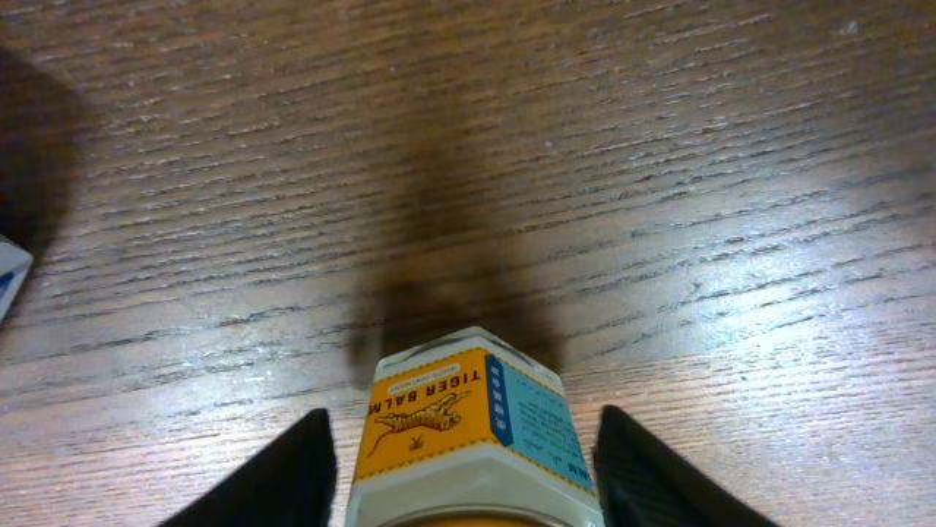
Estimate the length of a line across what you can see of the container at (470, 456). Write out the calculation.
Real size ≈ 3.8 cm
Opposite edges: (364, 427), (574, 427)
Apparent size = 574 - 364 = 210 px
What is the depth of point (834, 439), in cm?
11.5
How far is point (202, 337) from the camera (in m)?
0.096
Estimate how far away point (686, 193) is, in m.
0.085
